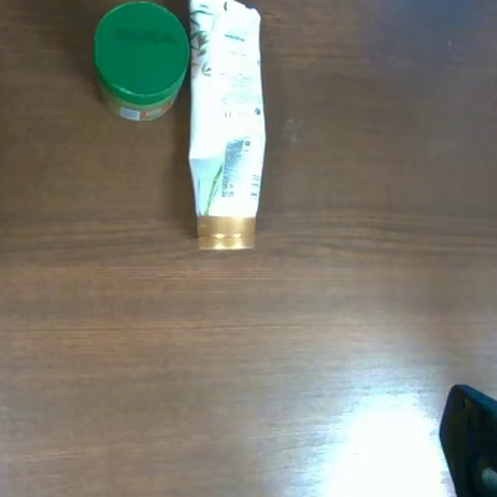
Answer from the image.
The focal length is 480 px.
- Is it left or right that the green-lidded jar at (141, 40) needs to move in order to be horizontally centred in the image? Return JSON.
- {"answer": "right"}
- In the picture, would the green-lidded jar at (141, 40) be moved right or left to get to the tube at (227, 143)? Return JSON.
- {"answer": "right"}
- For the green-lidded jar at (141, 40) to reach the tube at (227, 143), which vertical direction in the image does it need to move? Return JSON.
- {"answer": "down"}
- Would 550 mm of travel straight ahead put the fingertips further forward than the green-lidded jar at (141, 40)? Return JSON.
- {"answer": true}
